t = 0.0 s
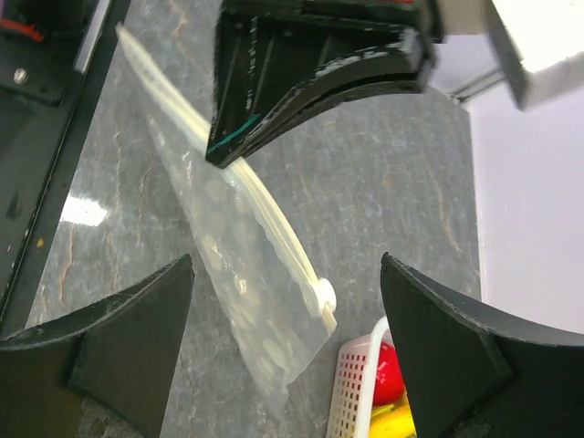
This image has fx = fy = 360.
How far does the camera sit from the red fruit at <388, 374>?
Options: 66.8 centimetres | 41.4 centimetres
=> 41.4 centimetres
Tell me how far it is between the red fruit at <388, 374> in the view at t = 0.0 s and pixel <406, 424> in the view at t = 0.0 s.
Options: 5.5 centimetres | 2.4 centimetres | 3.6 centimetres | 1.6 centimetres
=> 5.5 centimetres
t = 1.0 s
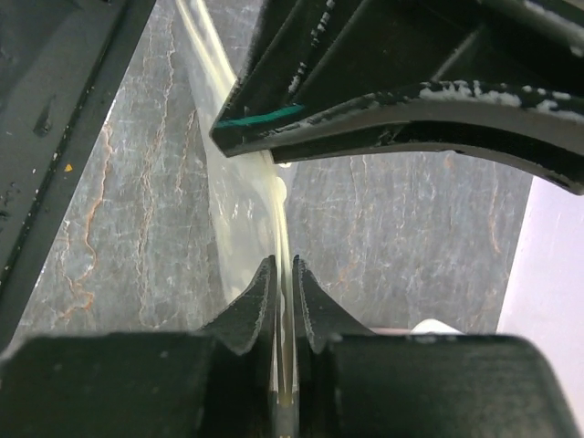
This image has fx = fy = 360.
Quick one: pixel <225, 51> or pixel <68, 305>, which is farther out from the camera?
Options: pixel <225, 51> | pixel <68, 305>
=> pixel <225, 51>
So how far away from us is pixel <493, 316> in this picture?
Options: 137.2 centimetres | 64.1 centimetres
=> 64.1 centimetres
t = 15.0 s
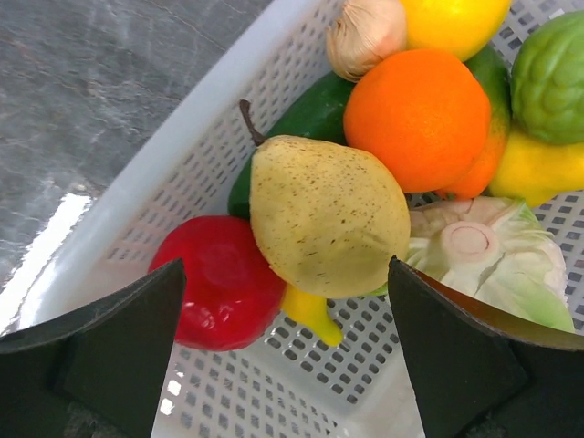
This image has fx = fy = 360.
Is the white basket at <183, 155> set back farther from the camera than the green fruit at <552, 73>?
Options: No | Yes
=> No
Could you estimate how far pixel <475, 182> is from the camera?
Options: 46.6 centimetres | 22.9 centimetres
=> 22.9 centimetres
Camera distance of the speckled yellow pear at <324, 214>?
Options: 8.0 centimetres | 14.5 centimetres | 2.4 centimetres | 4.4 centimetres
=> 14.5 centimetres
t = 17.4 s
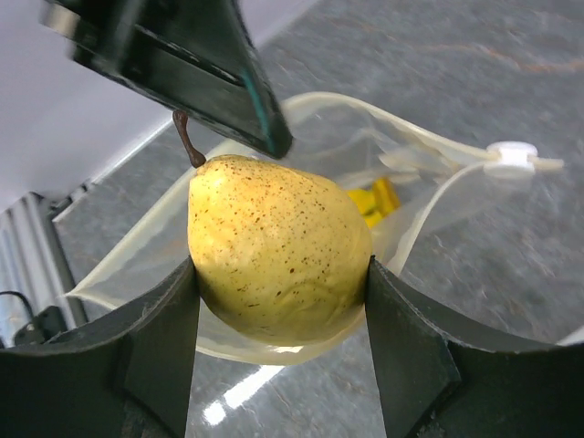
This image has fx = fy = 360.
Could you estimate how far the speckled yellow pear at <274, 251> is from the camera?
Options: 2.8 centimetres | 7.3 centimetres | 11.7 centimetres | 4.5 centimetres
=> 11.7 centimetres
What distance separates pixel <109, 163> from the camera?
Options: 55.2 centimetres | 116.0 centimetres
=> 55.2 centimetres
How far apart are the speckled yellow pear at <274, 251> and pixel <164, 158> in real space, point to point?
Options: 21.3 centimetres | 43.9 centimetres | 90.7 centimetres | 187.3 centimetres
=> 43.9 centimetres
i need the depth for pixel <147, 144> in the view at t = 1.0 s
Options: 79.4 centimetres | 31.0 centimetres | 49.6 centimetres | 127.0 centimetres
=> 31.0 centimetres
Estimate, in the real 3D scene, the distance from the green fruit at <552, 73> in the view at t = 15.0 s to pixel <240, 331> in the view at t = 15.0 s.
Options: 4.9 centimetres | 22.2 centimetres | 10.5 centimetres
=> 22.2 centimetres
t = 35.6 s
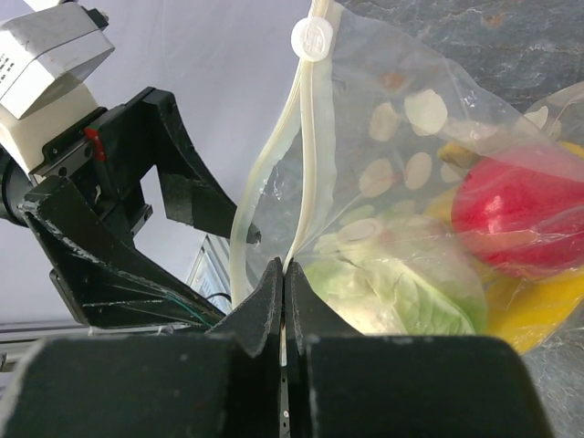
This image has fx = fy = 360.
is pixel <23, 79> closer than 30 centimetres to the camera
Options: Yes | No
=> Yes
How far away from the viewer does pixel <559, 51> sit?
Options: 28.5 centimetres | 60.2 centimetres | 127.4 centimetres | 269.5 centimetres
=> 28.5 centimetres
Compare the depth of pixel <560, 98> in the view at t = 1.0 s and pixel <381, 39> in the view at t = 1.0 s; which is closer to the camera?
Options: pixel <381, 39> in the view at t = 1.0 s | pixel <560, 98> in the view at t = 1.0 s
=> pixel <560, 98> in the view at t = 1.0 s
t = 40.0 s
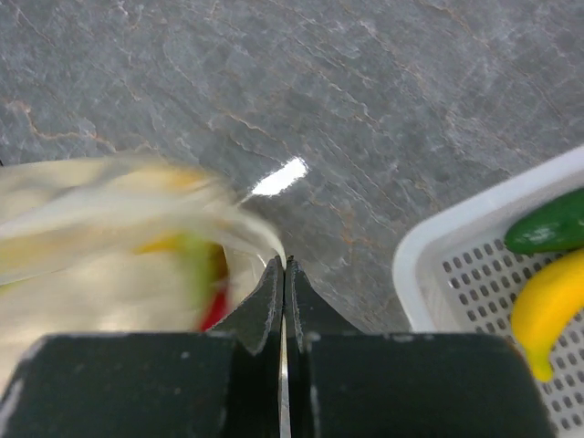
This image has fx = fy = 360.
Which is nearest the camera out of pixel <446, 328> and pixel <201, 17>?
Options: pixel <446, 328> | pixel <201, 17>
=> pixel <446, 328>
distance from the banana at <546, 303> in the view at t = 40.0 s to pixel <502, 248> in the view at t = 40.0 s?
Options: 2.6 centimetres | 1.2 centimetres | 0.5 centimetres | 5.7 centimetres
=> 5.7 centimetres
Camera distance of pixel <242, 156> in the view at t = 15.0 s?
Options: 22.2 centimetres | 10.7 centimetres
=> 22.2 centimetres
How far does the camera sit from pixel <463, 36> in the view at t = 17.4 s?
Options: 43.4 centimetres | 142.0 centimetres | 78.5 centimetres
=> 43.4 centimetres
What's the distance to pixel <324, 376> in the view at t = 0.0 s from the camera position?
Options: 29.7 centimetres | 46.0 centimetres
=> 46.0 centimetres
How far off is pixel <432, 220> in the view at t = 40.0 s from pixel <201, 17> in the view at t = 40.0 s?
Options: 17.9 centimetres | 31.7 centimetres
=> 31.7 centimetres
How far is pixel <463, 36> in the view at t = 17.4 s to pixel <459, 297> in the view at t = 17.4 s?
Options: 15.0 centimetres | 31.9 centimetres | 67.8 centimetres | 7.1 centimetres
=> 31.9 centimetres
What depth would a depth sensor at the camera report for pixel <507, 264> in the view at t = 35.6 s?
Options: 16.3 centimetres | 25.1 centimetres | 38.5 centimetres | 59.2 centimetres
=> 25.1 centimetres
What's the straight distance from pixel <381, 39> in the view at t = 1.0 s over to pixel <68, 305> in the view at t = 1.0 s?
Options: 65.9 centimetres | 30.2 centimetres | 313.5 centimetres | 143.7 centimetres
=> 30.2 centimetres
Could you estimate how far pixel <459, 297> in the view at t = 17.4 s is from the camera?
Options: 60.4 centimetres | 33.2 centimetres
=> 33.2 centimetres
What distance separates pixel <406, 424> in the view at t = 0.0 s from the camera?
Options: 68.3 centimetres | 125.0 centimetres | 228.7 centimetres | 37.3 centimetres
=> 37.3 centimetres
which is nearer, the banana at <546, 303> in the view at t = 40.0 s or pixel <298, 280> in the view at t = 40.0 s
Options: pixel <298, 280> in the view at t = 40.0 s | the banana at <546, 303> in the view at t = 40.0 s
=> pixel <298, 280> in the view at t = 40.0 s
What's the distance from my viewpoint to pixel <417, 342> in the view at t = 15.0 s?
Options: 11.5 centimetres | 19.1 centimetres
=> 11.5 centimetres
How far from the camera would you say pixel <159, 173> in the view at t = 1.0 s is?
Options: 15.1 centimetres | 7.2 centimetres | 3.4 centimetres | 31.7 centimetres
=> 31.7 centimetres
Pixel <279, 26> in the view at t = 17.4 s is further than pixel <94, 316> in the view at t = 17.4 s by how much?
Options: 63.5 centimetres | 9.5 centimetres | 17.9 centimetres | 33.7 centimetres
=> 9.5 centimetres
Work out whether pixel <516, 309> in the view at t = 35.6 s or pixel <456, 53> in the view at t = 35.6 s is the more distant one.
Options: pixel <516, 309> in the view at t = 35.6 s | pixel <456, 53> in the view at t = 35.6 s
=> pixel <456, 53> in the view at t = 35.6 s
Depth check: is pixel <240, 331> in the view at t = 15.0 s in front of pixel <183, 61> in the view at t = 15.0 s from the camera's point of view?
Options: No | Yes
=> Yes
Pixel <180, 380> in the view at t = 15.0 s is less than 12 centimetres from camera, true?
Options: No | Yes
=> No
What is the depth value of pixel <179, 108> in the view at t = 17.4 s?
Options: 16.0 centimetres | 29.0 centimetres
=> 16.0 centimetres
